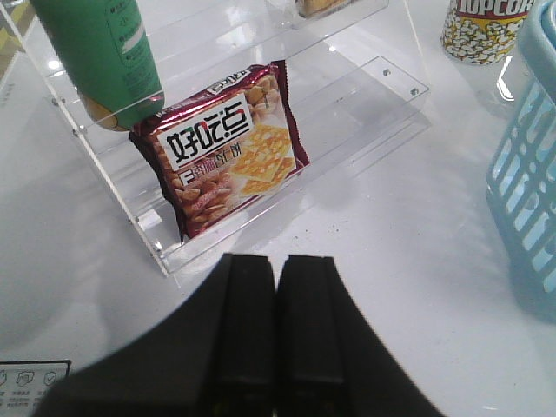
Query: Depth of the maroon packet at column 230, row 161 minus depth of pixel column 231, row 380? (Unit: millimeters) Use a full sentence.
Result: Seen from the camera, the maroon packet at column 230, row 161 lies further off than pixel column 231, row 380 by about 304 mm.
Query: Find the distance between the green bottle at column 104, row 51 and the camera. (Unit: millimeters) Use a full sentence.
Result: The green bottle at column 104, row 51 lies at roughly 301 mm from the camera.
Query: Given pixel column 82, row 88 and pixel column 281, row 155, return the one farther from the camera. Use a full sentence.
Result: Between pixel column 82, row 88 and pixel column 281, row 155, the more distant from the lens is pixel column 281, row 155.
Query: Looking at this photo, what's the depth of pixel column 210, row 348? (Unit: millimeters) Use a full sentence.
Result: The camera sees pixel column 210, row 348 at a depth of 73 mm.
